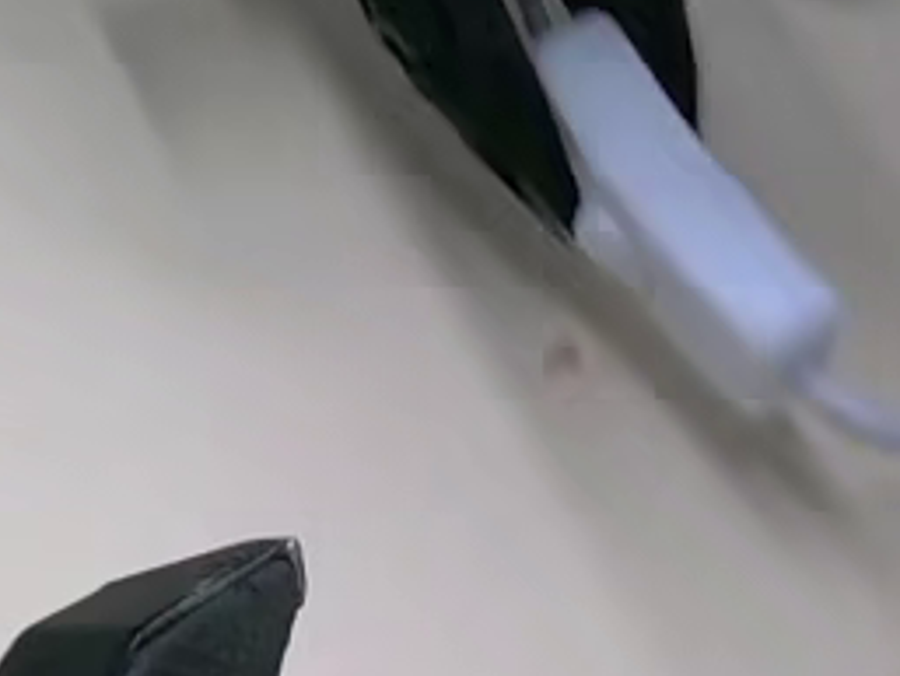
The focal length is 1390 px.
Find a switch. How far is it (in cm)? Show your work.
Pixel: (691, 246)
Endpoints: (532, 55), (800, 383)
Size in pixels = sqrt((800 - 532)**2 + (383 - 55)**2) = 424 px
Actual size ~ 6.2 cm
Distance = focal length * actual size / size in pixels = 1390 * 6.2 / 424 = 20.3 cm
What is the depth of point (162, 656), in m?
0.077
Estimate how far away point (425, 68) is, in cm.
19.8
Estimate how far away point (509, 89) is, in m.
0.198
